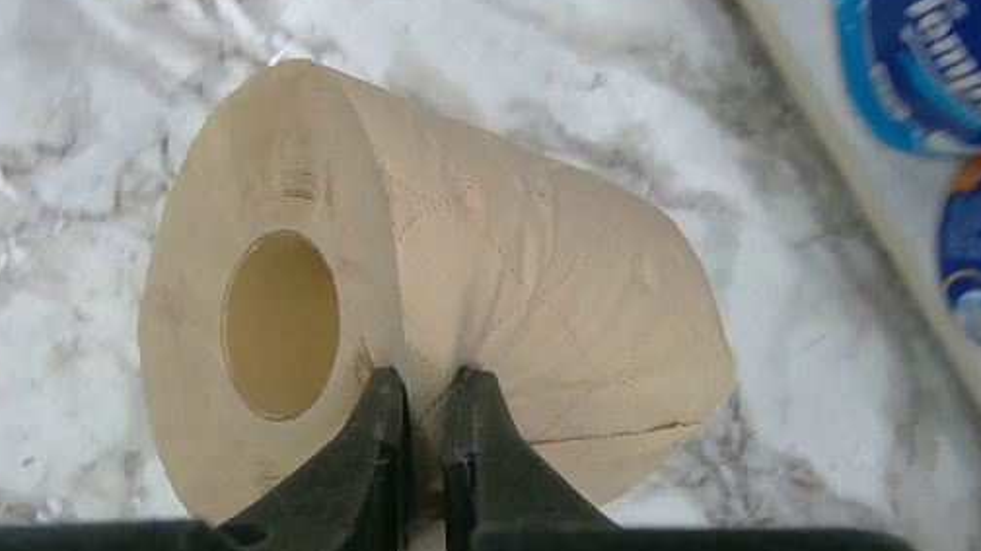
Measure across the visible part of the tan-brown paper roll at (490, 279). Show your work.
Physical size ≈ 14.6 cm
Edges: (145, 296), (701, 270)
Size in pixels = √((701 − 145)² + (296 − 270)²) = 557 px
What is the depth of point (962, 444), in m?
0.412
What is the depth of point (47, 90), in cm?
35.2
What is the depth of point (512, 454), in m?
0.098
